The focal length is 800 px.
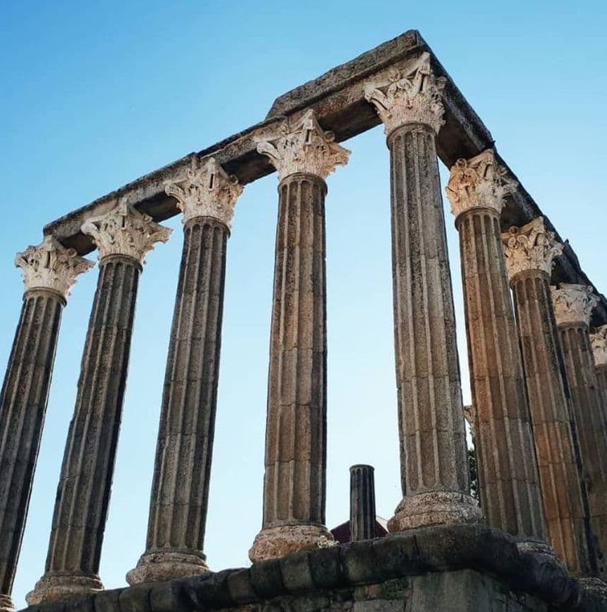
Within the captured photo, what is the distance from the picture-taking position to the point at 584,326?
20121 millimetres

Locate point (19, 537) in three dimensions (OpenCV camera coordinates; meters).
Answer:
(-5.99, 4.90, 16.97)

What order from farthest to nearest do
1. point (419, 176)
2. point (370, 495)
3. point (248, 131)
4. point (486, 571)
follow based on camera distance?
1. point (370, 495)
2. point (248, 131)
3. point (419, 176)
4. point (486, 571)

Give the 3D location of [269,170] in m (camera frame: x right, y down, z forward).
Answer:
(-0.76, -3.03, 17.90)

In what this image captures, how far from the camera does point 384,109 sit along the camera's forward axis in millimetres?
15262

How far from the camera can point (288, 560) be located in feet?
32.2

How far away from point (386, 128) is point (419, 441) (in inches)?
252

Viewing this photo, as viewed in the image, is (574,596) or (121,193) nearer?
(574,596)

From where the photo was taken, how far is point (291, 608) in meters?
9.89

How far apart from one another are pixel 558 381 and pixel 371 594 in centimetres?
884

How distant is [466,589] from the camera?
867 cm

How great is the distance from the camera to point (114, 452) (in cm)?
1666

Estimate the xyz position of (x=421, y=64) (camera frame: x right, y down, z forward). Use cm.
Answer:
(222, -453, 1505)

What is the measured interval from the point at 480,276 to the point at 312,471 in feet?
17.6

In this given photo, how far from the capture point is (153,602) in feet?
36.0

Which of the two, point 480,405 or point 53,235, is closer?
point 480,405

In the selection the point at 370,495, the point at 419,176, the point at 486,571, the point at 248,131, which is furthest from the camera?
the point at 370,495

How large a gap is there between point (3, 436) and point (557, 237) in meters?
13.8

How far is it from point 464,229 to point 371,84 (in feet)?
11.3

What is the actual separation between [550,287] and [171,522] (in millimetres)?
10736

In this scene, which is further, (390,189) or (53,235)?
(53,235)

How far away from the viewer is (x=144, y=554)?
13.5 metres

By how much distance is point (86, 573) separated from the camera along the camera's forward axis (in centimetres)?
1500
